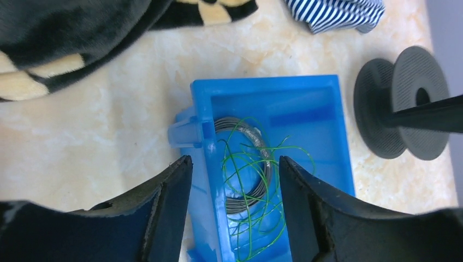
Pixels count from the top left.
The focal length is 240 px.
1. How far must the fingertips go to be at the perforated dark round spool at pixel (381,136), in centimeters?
40 centimeters
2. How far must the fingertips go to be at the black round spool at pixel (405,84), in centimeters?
37 centimeters
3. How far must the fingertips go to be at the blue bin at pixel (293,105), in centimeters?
16 centimeters
